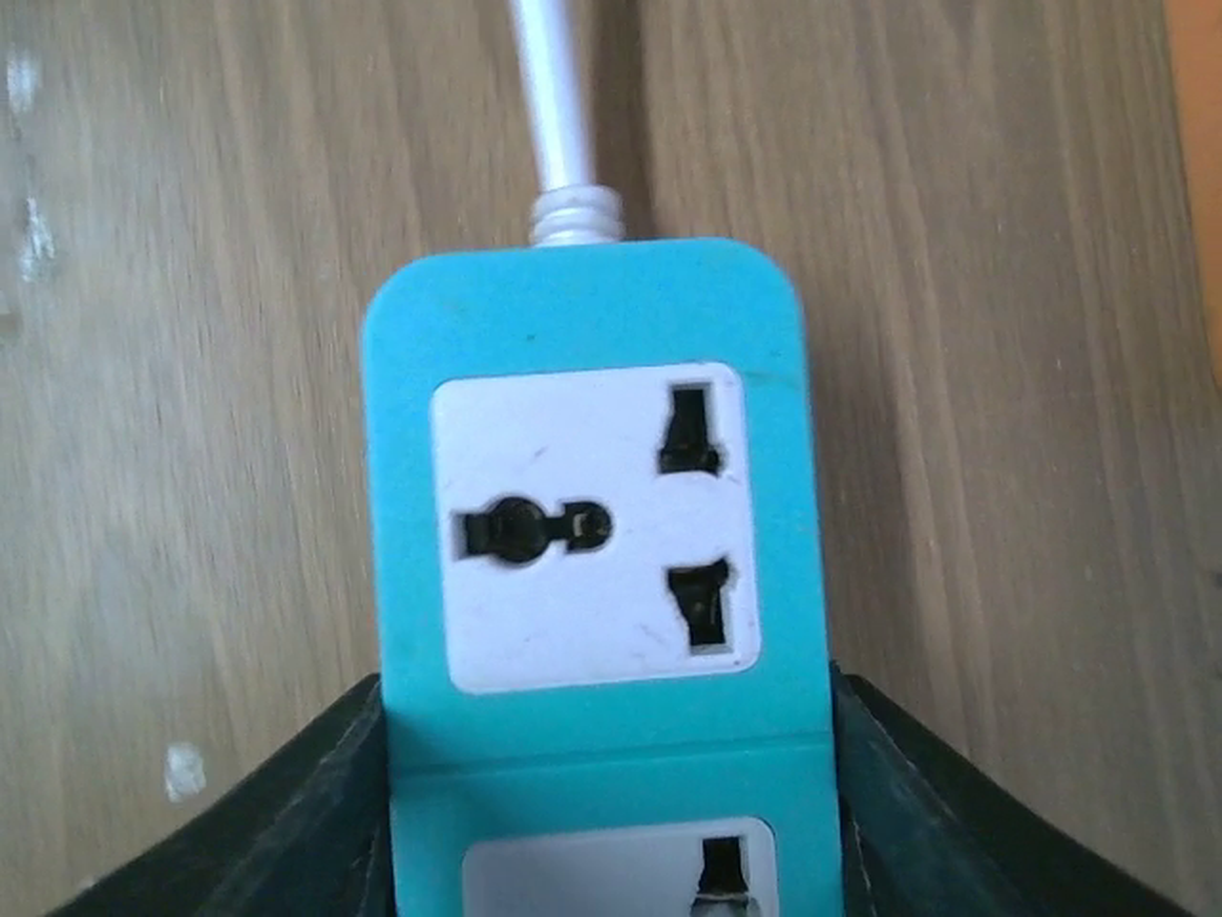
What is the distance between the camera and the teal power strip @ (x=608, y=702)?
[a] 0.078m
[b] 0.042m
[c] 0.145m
a
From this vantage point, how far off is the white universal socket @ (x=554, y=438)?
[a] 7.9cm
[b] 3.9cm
a
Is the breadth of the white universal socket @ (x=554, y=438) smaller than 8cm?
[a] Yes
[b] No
a
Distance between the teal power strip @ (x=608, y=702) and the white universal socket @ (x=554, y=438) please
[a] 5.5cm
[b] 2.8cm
b
